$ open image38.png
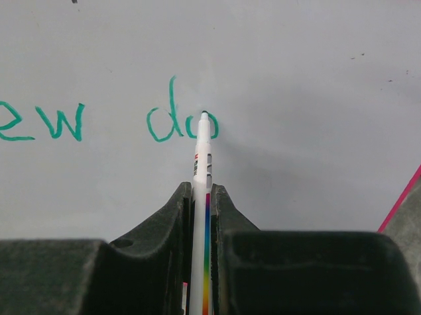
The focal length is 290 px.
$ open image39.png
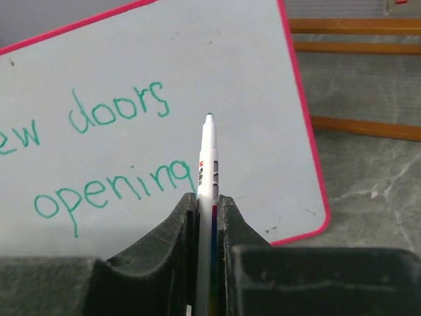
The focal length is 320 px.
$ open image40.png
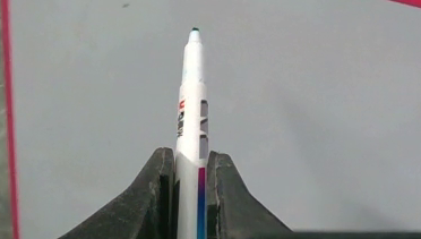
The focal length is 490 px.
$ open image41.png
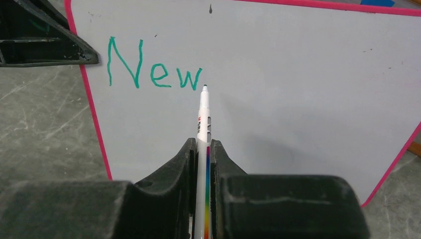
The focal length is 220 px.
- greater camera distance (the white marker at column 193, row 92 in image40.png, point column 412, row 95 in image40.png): point column 412, row 95 in image40.png
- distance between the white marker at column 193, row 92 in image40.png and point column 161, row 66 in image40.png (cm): 13.8
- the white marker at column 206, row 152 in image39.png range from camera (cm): 16.8
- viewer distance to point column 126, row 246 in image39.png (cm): 39.3
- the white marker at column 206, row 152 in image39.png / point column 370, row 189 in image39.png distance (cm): 33.3
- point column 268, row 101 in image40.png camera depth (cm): 28.2
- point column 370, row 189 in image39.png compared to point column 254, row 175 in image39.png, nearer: point column 254, row 175 in image39.png
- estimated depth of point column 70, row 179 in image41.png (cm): 38.2
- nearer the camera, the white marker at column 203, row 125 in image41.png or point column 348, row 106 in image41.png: white marker at column 203, row 125 in image41.png
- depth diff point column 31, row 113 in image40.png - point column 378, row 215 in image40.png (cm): 5.7
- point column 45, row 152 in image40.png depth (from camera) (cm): 35.8
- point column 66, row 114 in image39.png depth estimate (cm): 34.5
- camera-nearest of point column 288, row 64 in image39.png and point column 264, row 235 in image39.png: point column 288, row 64 in image39.png
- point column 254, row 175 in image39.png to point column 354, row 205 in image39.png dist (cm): 15.6
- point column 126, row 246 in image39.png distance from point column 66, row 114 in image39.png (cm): 17.0
